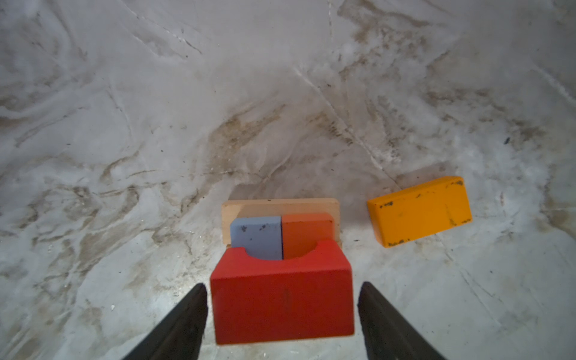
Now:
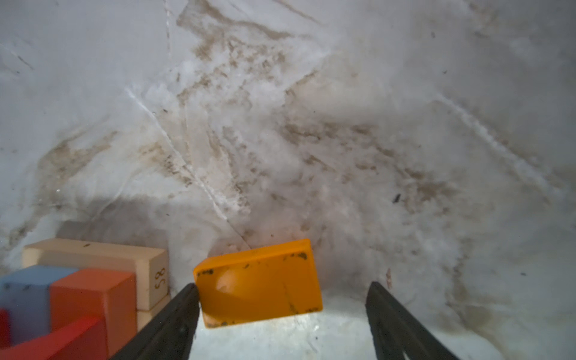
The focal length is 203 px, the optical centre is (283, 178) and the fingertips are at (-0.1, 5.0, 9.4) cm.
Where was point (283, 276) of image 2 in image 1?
[445, 199]
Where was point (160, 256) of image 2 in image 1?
[337, 201]
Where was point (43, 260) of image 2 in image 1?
[243, 214]
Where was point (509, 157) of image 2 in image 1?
out of view
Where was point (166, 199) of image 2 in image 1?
[331, 157]
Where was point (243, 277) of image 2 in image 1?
[415, 204]
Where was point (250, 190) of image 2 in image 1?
[401, 144]
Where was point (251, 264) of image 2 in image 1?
[422, 194]
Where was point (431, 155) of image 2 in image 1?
[529, 108]
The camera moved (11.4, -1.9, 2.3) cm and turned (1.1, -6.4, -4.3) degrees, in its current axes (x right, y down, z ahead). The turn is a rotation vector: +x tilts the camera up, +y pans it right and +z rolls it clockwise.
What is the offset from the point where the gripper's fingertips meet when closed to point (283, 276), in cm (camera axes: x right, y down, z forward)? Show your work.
In image 1: (445, 199)
Lens distortion: small
Without the rotation = (445, 199) rotated by (-1.1, 6.4, 4.3) degrees = (484, 220)
Parallax in x = 484 - 283 = 201 px
Pixels from centre = 484 - 283 = 201 px
Depth = (focal length × move right - pixels from centre × move ahead) / parallax = (203 × 11.4 - 201 × 2.3) / 201 = (2314.2 - 462.3) / 201 = 1851.9 / 201 = 9.2 cm
Right of the camera ≈ 0.0 cm
Down from the camera ≈ 4.2 cm
Offset = (right, down, depth) - fingertips = (0.0, 4.2, 9.2) - (-0.1, 5.0, 9.4) = (0.1, -0.8, -0.2) cm
Would closing now pinch that exact spot? yes
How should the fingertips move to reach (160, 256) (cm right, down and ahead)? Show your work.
In image 1: (337, 201)
Lens distortion: small
Without the rotation = (337, 201) rotated by (-1.1, 6.4, 4.3) degrees = (360, 211)
Parallax in x = 360 - 160 = 200 px
Pixels from centre = 360 - 283 = 77 px
Depth = (focal length × move right - pixels from centre × move ahead) / parallax = (203 × 11.4 - 77 × 2.3) / 200 = (2314.2 - 177.1) / 200 = 2137.1 / 200 = 10.7 cm
Right of the camera ≈ -6.5 cm
Down from the camera ≈ 3.9 cm
Offset = (right, down, depth) - fingertips = (-6.5, 3.9, 10.7) - (-0.1, 5.0, 9.4) = (-6.4, -1.1, 1.3) cm
Would closing now pinch that exact spot? no
